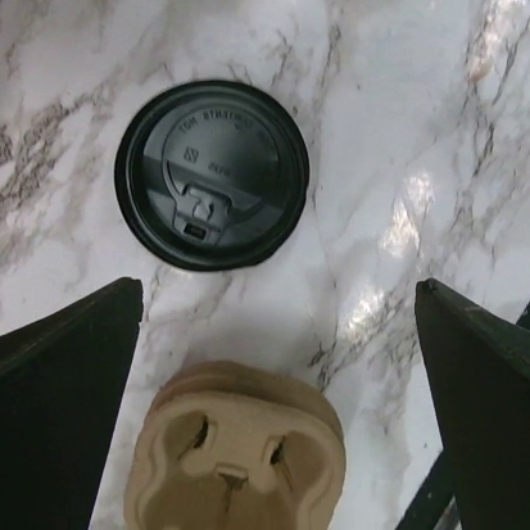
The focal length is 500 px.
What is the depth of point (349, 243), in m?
0.294
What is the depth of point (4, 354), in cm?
8.9
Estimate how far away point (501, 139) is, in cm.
28.1
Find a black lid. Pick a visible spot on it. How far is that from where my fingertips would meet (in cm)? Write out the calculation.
Where the fingertips would meet: at (277, 291), depth ~ 14.9 cm
Black lid: at (211, 161), depth ~ 24.9 cm
Forward = object depth - fingertip depth = 24.9 - 14.9 = 10.0 cm
Right of the fingertips ~ -3.7 cm
Down from the fingertips ~ -5.2 cm
Total distance = sqrt(forward**2 + right**2 + down**2) = sqrt(10.0**2 + (-3.7)**2 + (-5.2)**2) = 11.9 cm
